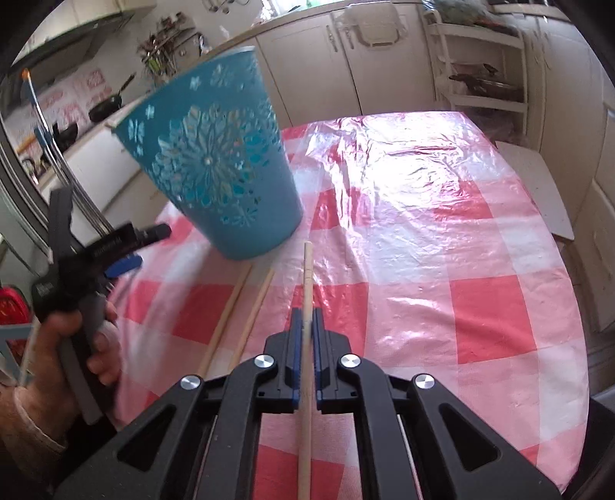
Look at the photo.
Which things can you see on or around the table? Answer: There is a teal bucket with a flower pattern, thin wooden sticks, a red and white checked table cover, a hand holding a black device, and white cabinets behind.
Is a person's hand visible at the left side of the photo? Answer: Yes, a hand is holding a black device on the left.
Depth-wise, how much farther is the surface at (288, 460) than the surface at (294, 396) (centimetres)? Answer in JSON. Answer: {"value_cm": 2.5}
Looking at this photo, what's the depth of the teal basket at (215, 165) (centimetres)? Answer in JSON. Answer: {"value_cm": 13.5}
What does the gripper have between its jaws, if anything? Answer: A thin wooden stick
